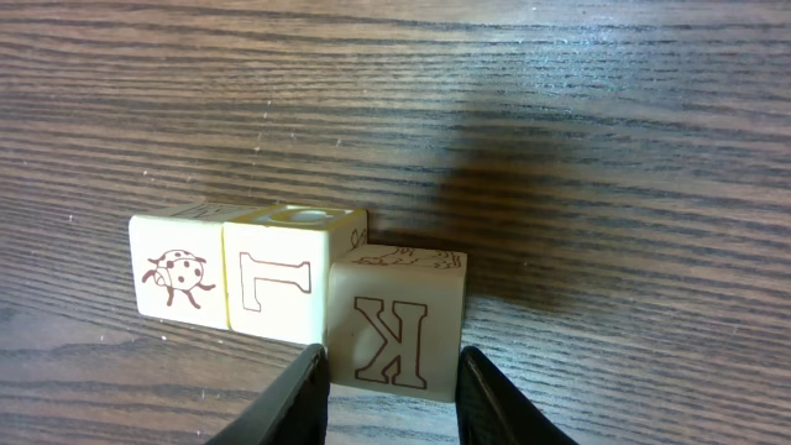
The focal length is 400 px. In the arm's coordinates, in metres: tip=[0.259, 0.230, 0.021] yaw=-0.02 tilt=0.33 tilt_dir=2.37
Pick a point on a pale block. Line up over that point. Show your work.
Pale block: pixel (174, 234)
Spot straight below the gripper: (391, 367)
Gap right in the picture ~ -0.060 m
Gap up in the picture ~ 0.028 m
Picture right, in the arm's axes = (cos(yaw), sin(yaw)) = (cos(-0.02), sin(-0.02)) = (1.000, -0.020)
Picture up, in the arm's axes = (-sin(yaw), cos(yaw)) = (0.020, 1.000)
Move = gap right * picture right + gap up * picture up = -0.060 * (1.000, -0.020) + 0.028 * (0.020, 1.000) = (-0.059, 0.029) m
New position = tip + move = (0.259, 0.230) + (-0.059, 0.029) = (0.200, 0.259) m
Length of the move = sqrt((-0.059)**2 + 0.029**2) = 0.066 m
Lined up before the move (within 0.02 m)? 0.066 >= 0.02, so no
